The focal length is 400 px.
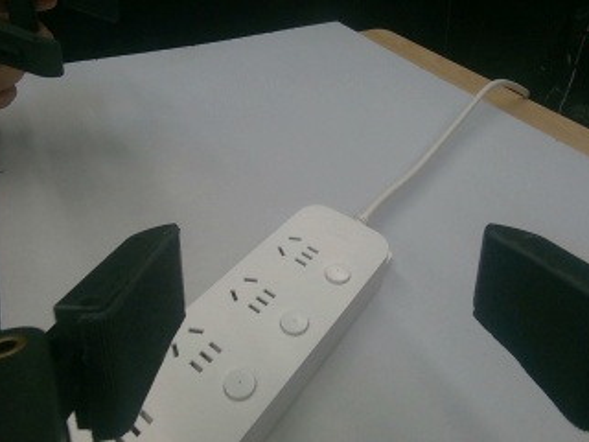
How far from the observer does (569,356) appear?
0.072m

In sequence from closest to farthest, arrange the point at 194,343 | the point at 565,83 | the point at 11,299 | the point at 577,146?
1. the point at 194,343
2. the point at 11,299
3. the point at 577,146
4. the point at 565,83

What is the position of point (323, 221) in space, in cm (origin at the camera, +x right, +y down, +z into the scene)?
(1.9, 0.1, 26.6)

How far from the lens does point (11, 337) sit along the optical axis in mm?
60

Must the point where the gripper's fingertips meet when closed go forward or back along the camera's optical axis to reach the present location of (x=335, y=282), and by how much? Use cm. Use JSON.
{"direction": "forward", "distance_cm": 11.6}

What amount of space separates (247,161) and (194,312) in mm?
187

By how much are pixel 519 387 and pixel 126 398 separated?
0.749ft

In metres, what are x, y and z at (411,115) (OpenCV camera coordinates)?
(0.129, -0.117, 0.444)

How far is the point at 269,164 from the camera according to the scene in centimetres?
36.3

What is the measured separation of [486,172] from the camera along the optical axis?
372mm

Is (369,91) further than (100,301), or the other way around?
(369,91)

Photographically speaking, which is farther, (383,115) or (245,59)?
(245,59)

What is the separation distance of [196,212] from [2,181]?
0.550ft

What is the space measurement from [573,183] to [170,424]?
383mm

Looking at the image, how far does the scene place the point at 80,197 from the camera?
316 mm

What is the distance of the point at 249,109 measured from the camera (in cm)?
43.6

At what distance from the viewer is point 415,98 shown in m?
0.474

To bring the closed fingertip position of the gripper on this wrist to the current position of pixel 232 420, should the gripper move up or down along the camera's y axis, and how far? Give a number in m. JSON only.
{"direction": "down", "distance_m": 0.080}

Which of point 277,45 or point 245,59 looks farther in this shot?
point 277,45

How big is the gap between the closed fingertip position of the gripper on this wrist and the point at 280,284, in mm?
118

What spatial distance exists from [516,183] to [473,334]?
178 mm

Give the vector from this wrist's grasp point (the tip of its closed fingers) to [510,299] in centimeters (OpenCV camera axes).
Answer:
(4.0, 1.0, -2.7)

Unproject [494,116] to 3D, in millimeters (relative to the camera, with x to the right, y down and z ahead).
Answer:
(221, -115, 447)

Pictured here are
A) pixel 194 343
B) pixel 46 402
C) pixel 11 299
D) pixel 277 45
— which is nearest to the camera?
pixel 46 402

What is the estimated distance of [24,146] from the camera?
0.361 metres

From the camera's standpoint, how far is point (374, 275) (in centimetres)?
24.2

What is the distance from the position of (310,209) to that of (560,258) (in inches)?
7.91
